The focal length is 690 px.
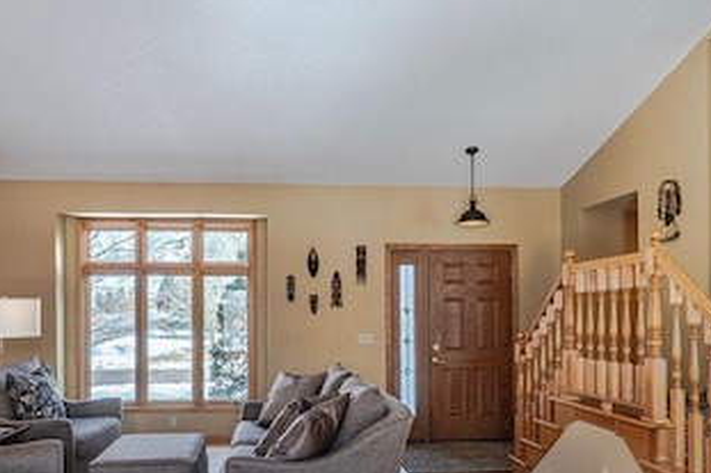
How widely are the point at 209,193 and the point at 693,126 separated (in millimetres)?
4396

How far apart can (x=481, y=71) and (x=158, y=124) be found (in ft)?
8.81

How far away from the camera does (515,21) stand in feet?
15.9

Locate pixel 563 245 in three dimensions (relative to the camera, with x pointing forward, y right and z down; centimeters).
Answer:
(730, 219, 12)

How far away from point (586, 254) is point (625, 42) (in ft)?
8.11

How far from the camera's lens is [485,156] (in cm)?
676

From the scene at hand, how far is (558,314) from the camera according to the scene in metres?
4.99

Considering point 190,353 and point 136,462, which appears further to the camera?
point 190,353

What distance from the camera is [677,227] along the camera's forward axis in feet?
17.7

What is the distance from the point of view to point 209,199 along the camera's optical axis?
23.1ft

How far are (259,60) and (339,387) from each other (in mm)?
2428

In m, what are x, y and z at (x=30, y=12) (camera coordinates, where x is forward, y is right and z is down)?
(4.60, -2.07, -1.41)

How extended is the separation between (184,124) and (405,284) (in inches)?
109

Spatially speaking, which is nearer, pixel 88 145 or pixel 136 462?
pixel 136 462

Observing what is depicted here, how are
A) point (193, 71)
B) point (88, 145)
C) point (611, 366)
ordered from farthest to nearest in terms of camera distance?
point (88, 145) → point (193, 71) → point (611, 366)

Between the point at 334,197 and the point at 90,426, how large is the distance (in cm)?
321

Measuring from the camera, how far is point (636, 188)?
5.98m

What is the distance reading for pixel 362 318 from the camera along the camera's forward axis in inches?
279

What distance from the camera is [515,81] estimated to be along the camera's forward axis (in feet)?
18.1

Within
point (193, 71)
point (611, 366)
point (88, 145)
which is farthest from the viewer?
point (88, 145)

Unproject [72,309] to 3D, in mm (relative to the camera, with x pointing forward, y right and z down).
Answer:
(7095, -2918, 771)

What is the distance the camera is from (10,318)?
220 inches

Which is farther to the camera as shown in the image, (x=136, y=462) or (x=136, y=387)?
(x=136, y=387)
